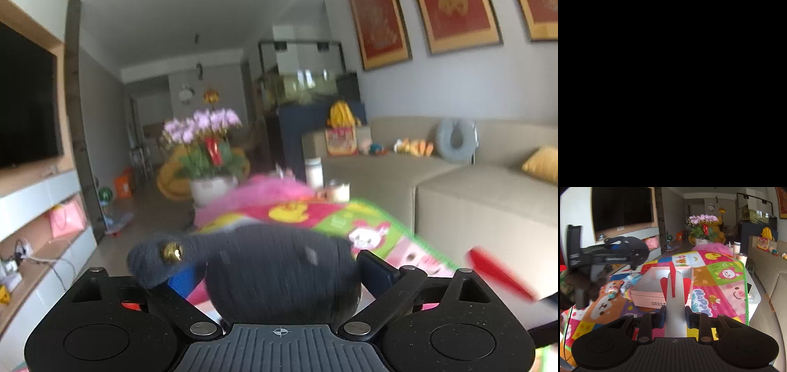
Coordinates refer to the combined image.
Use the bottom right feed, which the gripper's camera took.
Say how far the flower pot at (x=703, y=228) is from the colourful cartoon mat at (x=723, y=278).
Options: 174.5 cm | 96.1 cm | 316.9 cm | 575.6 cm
96.1 cm
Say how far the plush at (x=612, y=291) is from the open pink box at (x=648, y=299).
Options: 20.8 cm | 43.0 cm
20.8 cm
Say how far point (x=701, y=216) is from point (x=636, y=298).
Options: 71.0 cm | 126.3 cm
126.3 cm
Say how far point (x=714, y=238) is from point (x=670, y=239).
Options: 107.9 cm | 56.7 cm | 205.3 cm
205.3 cm
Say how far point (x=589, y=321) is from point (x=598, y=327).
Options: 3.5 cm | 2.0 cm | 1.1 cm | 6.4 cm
6.4 cm
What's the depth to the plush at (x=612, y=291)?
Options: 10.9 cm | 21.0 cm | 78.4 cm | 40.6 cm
40.6 cm
